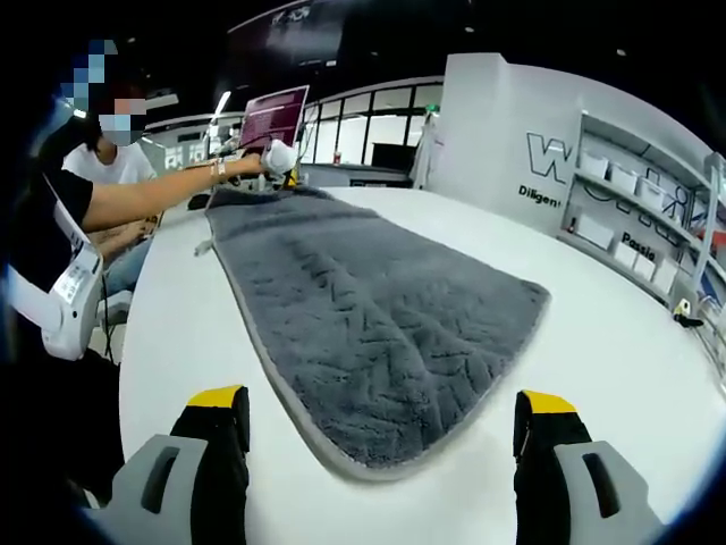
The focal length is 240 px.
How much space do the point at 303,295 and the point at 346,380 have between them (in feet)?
0.329

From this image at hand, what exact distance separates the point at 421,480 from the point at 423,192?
3.921 feet

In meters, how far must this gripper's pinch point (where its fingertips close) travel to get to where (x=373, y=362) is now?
0.026

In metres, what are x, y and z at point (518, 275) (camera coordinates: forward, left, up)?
(0.337, -0.231, 0.014)

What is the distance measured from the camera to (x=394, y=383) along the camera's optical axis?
0.445ft

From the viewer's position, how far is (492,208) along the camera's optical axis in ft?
7.737

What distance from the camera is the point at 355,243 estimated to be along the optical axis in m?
0.338

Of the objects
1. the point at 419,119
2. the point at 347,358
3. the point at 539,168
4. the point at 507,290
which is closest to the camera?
the point at 347,358

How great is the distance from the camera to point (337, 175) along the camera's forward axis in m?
2.300

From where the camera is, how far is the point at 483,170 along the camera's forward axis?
226.9 centimetres

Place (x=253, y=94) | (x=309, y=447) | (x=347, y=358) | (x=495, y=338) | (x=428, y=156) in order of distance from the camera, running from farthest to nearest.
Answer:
(x=253, y=94) > (x=428, y=156) > (x=495, y=338) > (x=347, y=358) > (x=309, y=447)

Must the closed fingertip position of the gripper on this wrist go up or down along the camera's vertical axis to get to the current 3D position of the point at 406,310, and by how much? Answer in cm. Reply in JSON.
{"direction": "up", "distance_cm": 3.2}

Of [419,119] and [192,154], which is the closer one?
[419,119]

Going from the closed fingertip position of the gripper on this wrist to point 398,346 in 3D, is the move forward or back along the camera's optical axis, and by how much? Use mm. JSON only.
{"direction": "forward", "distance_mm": 37}

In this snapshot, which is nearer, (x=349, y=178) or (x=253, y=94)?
(x=349, y=178)

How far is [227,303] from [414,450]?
0.632ft

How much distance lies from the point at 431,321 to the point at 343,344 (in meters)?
0.077

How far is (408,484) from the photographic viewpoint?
8.7cm

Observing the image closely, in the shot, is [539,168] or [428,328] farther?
[539,168]

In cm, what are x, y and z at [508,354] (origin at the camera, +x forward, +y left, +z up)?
(16.6, -10.7, -5.7)

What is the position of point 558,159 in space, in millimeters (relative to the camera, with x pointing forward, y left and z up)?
(1671, -1883, 1278)

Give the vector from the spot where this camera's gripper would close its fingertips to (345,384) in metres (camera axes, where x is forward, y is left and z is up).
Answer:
(0.005, 0.029, -0.004)

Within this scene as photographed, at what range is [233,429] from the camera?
6.3cm

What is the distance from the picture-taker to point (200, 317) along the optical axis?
6.62 inches

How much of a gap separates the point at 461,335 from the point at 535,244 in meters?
0.581

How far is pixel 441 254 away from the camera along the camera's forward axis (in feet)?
1.119

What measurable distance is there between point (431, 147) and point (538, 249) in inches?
91.33
